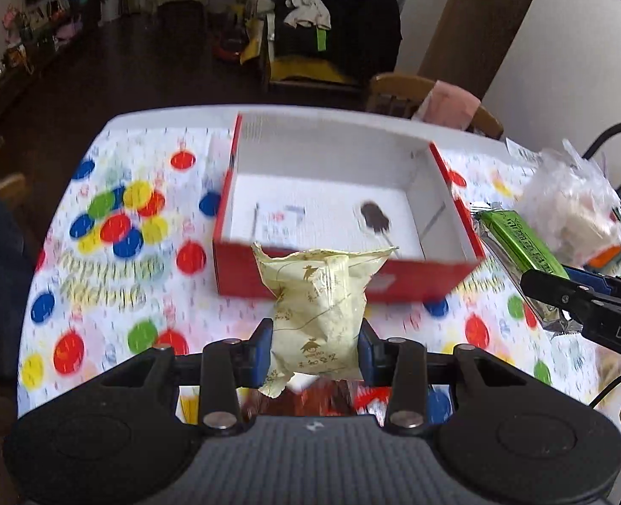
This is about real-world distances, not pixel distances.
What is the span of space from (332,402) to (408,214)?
12.41 inches

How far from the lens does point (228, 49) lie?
2.131 meters

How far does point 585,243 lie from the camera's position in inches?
16.07

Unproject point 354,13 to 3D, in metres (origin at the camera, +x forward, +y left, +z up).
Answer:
(1.504, -0.260, 1.425)

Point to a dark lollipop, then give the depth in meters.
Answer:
(375, 218), 0.453 meters

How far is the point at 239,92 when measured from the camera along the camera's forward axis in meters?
1.898

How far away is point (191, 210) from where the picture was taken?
407mm

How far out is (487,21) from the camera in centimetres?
162.3

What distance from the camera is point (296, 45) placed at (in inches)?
63.00

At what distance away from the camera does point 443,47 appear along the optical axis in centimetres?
183.5

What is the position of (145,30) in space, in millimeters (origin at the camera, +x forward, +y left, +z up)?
(2540, 1832, 2448)

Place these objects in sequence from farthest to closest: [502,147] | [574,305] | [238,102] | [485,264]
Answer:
[238,102], [502,147], [485,264], [574,305]

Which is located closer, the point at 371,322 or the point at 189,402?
the point at 189,402

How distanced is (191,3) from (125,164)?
10.219ft

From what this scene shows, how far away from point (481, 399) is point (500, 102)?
1.400 m

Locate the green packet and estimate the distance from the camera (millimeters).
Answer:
(518, 239), 197 millimeters

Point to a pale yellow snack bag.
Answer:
(317,302)

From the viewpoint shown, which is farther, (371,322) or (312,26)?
(312,26)

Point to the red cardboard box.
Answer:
(427, 280)

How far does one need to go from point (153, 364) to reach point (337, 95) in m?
2.275

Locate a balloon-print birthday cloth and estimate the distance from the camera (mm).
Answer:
[118,229], 367 mm

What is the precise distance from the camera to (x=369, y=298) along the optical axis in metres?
0.367
